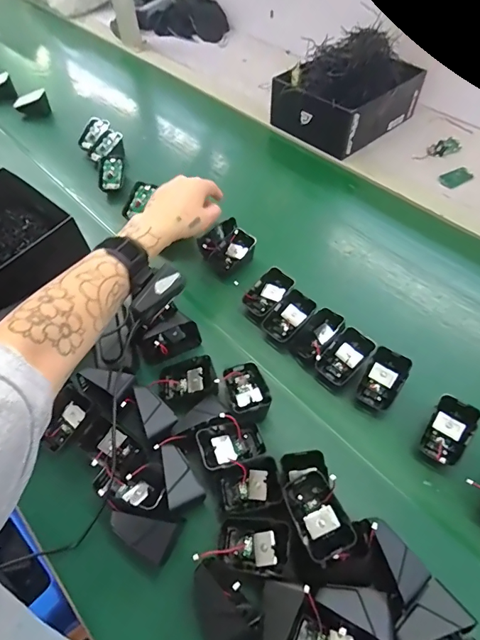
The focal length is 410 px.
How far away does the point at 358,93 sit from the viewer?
2.348ft

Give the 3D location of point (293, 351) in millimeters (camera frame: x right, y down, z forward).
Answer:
(69, 41, 529)

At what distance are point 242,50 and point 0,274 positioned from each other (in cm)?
91.4

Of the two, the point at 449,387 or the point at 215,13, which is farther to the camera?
the point at 215,13

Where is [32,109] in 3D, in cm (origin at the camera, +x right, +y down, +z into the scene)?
(-44.8, -45.4, 88.1)

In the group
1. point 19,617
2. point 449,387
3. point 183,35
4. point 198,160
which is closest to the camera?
point 19,617

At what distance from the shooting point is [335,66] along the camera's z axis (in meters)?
0.695

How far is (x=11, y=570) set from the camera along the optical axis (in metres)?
0.511

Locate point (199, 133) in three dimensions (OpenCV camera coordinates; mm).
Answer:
(-133, -621, 1356)

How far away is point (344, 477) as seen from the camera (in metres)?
0.488

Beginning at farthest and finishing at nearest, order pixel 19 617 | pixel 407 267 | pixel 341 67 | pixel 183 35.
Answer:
pixel 183 35 > pixel 341 67 > pixel 407 267 > pixel 19 617

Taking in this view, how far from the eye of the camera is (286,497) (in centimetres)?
38.3

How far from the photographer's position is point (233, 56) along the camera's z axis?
104.7 centimetres

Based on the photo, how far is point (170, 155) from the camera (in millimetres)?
1404

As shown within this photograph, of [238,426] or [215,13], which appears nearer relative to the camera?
[238,426]

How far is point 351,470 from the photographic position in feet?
1.591

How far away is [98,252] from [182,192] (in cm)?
14.1

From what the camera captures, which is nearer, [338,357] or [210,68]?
[338,357]

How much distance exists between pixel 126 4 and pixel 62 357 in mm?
1064

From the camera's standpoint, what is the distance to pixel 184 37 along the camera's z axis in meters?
1.117

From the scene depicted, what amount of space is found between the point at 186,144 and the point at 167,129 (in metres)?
0.079

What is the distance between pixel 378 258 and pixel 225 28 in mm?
910

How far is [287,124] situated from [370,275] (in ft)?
1.275
